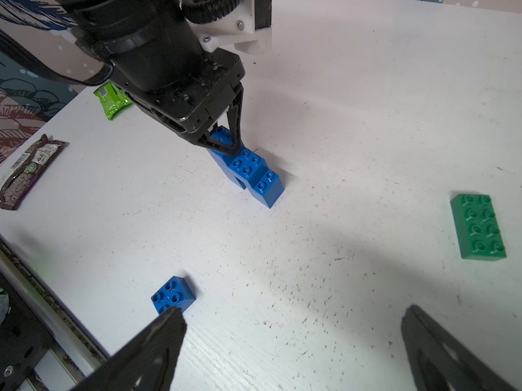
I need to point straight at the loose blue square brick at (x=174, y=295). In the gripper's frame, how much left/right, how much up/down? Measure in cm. left: 13.1 cm and down: 11.7 cm
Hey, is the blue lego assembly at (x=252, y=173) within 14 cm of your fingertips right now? no
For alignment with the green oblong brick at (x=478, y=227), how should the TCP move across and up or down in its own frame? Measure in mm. right: 189 mm and down: 46 mm
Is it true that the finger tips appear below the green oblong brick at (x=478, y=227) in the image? yes
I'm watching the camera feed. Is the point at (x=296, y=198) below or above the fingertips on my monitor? above
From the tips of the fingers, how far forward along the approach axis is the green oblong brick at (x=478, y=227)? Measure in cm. 12.8 cm
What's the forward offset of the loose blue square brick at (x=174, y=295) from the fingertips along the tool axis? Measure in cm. 10.6 cm
